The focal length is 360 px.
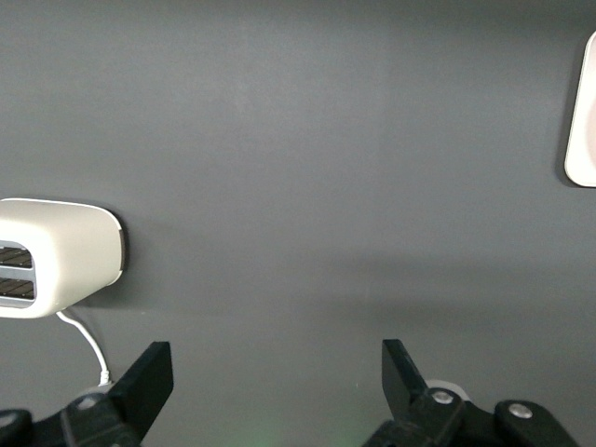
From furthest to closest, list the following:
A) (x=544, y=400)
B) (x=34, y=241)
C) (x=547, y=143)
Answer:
(x=544, y=400) > (x=547, y=143) > (x=34, y=241)

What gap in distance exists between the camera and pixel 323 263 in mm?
581

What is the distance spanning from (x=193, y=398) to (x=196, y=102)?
1.684 ft

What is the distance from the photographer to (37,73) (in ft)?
1.840

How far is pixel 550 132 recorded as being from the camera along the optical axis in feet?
1.686

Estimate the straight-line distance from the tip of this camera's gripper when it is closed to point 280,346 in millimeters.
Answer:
475

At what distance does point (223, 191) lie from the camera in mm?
573

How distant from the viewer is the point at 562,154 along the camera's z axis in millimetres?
518

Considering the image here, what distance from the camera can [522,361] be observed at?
23.04 inches

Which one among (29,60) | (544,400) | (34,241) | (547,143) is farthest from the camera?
(544,400)

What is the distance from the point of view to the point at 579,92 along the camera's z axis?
49.6 cm

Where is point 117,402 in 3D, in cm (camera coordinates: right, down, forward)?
(-5.8, 5.5, 11.3)

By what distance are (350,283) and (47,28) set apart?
0.611m

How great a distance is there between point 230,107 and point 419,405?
520mm

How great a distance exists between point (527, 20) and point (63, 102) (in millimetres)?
695

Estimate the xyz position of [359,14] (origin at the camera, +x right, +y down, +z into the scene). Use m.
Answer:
(0.083, -0.301, 0.505)

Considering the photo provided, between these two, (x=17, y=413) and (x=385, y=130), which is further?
(x=385, y=130)

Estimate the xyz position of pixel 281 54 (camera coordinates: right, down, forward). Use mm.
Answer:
(-28, -253, 525)

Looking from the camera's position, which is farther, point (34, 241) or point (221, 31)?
point (221, 31)

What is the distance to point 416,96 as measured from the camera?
1.706ft

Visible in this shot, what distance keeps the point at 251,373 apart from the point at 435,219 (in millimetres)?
406

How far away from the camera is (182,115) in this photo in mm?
555

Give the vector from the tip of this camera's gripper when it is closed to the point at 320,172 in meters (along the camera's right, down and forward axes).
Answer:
(0.041, -0.146, 0.389)

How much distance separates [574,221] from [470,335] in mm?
233

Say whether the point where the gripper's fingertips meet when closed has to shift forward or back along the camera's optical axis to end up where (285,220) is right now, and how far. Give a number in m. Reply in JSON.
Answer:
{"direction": "forward", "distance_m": 0.409}

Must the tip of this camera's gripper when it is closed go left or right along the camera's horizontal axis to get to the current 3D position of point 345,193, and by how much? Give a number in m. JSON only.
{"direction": "right", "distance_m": 0.080}
